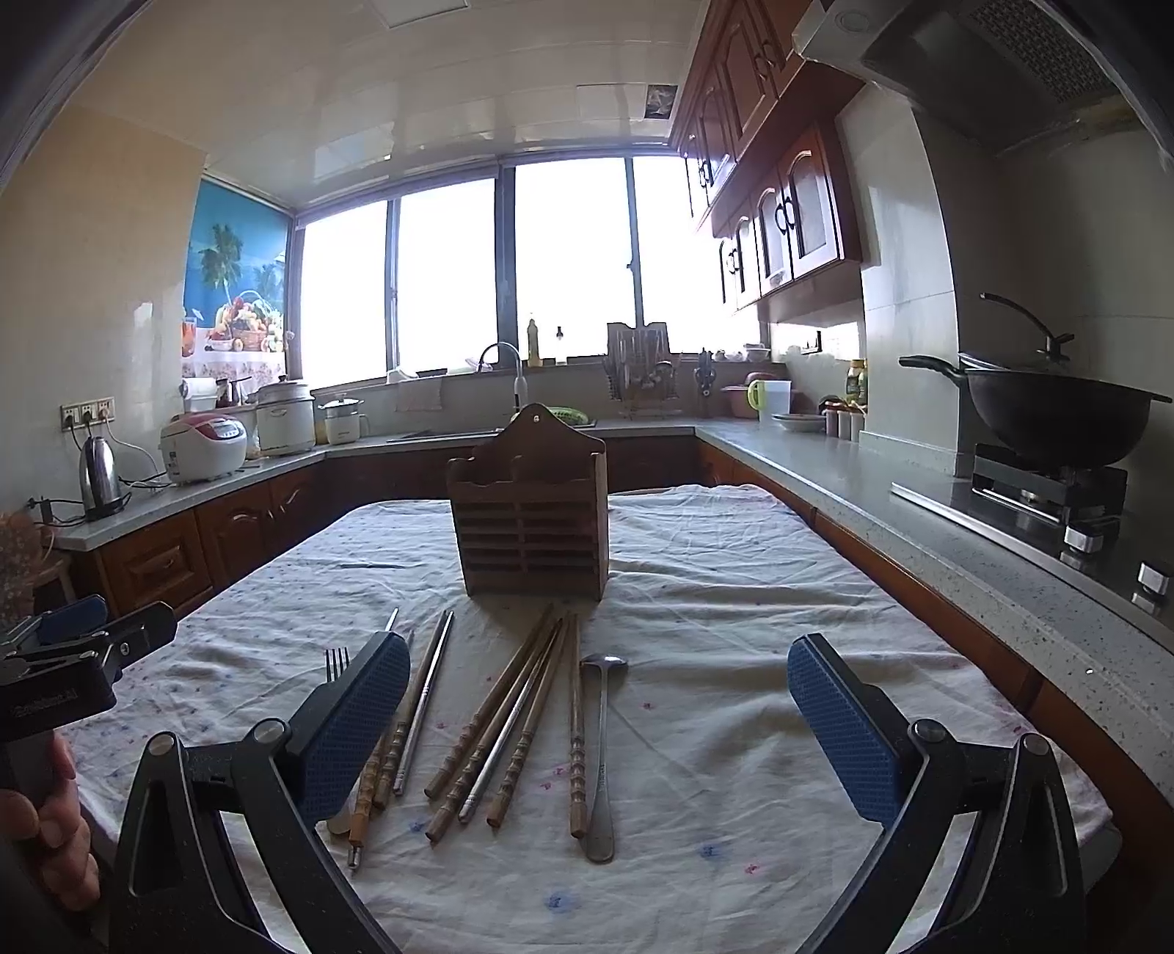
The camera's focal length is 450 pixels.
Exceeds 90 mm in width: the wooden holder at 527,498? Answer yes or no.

yes

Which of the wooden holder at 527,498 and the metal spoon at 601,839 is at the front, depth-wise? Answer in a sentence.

That would be the metal spoon.

